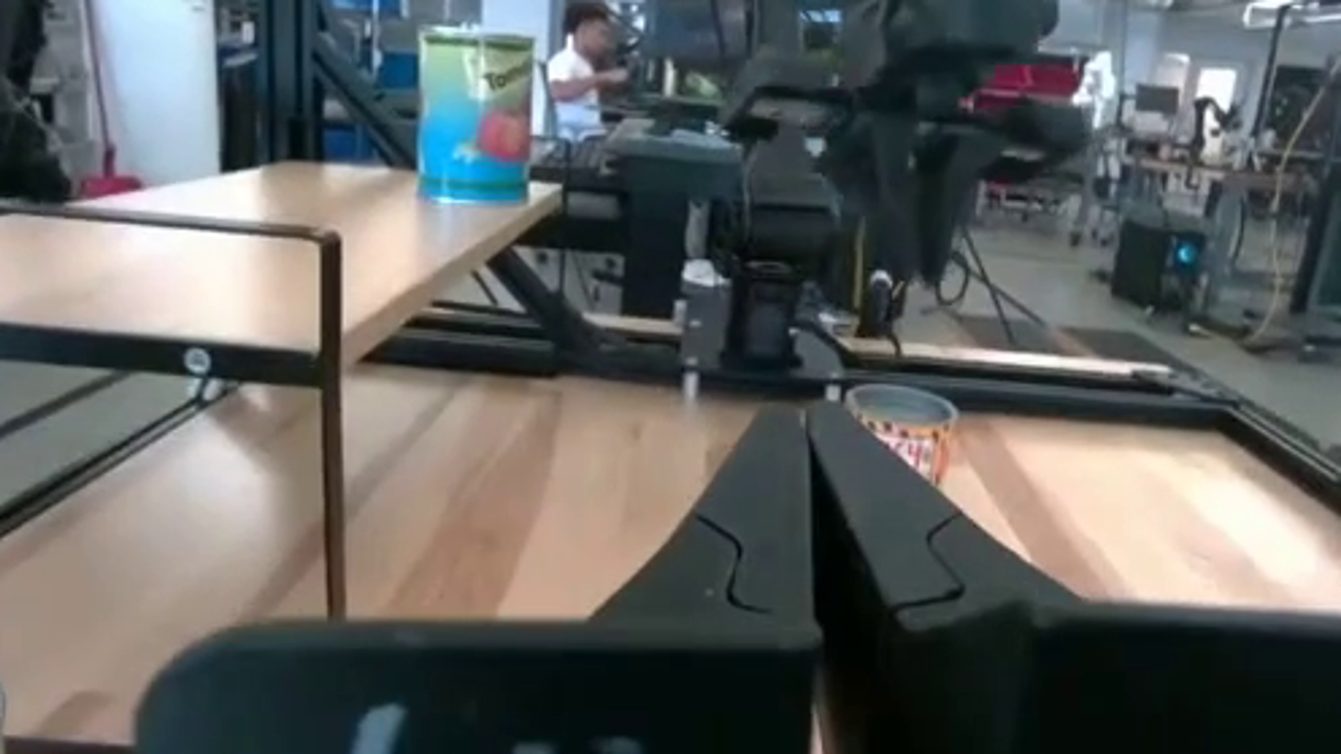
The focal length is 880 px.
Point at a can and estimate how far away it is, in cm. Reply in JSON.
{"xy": [479, 66], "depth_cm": 49.4}
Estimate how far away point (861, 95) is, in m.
0.417
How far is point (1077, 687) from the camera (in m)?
0.040
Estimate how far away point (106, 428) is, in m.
0.511
